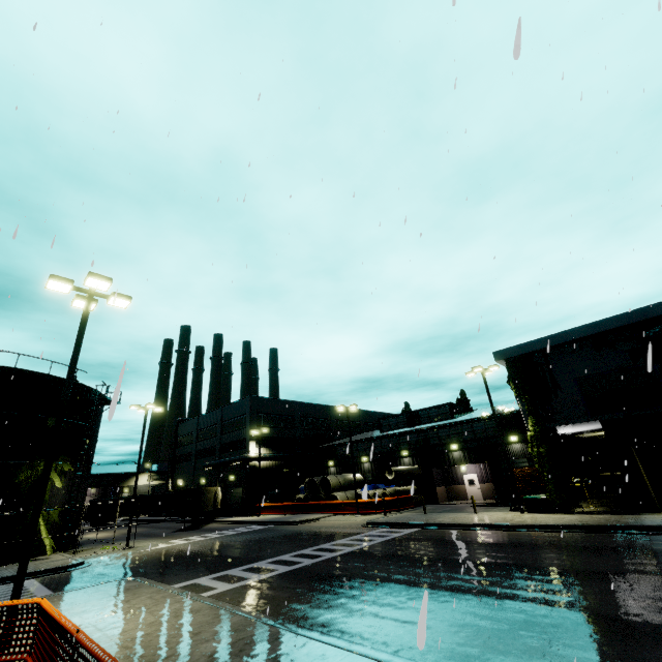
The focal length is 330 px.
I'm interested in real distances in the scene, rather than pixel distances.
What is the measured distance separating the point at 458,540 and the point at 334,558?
6.38m

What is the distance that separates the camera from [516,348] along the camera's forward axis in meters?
23.5

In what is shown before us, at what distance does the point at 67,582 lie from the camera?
15289 millimetres

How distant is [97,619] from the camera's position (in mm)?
9320

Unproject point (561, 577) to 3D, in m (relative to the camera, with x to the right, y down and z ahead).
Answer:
(6.97, 7.47, 10.02)

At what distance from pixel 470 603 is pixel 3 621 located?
1104 cm

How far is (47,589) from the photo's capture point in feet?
47.5

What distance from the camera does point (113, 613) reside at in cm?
963

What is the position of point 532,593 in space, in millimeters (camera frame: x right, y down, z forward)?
(5494, 7161, 9039)

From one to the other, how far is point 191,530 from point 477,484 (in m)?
29.3

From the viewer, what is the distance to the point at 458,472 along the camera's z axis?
35812 mm

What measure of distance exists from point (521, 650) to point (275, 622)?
5.29m

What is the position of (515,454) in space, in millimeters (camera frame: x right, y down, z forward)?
(17170, 11495, 30781)

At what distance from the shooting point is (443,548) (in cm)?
1516

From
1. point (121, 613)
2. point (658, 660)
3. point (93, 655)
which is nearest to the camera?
point (93, 655)

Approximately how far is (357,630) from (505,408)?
114 ft

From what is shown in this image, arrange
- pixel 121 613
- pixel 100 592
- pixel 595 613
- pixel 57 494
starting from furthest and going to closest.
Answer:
pixel 57 494
pixel 100 592
pixel 121 613
pixel 595 613

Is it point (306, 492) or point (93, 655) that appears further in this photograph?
point (306, 492)

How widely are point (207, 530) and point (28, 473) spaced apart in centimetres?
1570

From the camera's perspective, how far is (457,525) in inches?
785

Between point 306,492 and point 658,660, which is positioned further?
point 306,492

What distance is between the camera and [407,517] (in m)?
24.9

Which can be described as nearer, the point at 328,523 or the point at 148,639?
the point at 148,639
